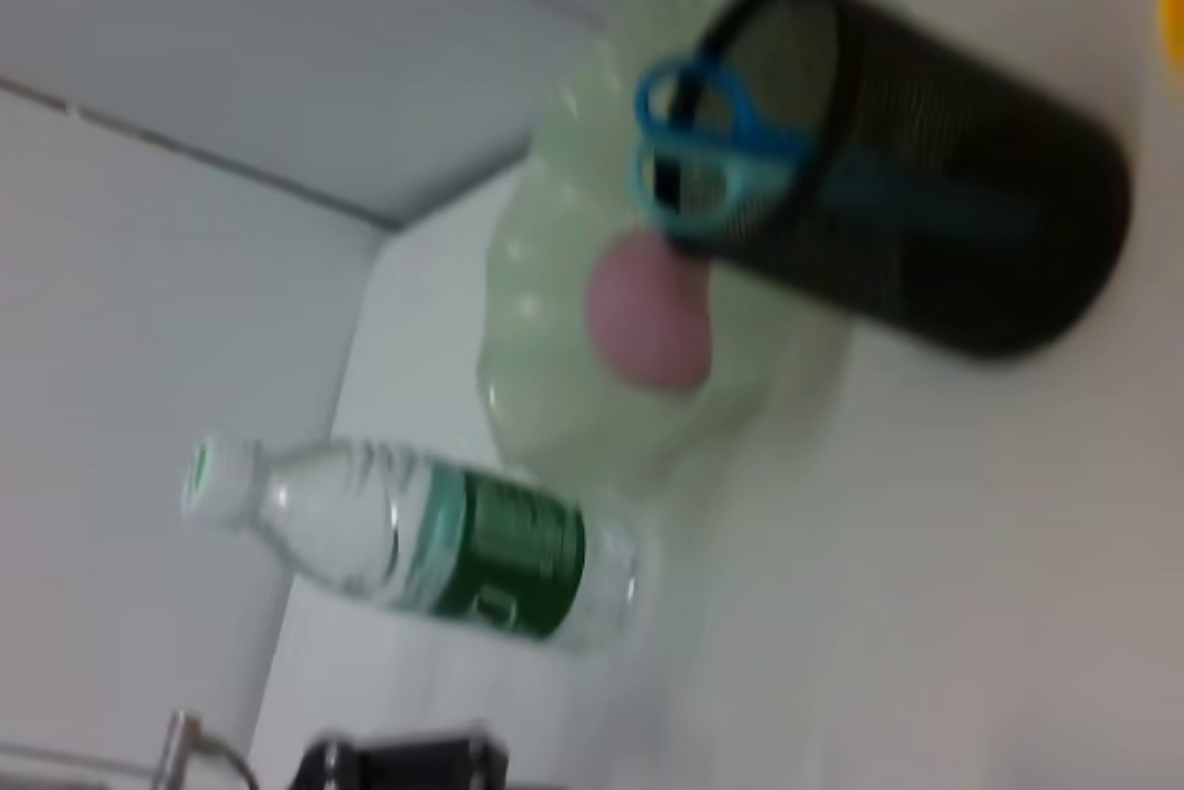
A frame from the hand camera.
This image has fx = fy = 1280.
**Question:** Moving the bottle located at 405,530 away from the photo's centre by pulling: which side is the puller on, right or left?
**Answer:** Left.

**Question:** If you read the image row by row starting at the top edge, which of the bottle located at 405,530 or the scissors comes up first?
**Answer:** The scissors.

**Question:** Which half of a mirrored copy of this photo contains the bottle located at 405,530, left or right?
**Answer:** Right.

**Question:** If the image is covered over from the bottom upward, is the bottle located at 405,530 hidden before the scissors?
**Answer:** Yes.

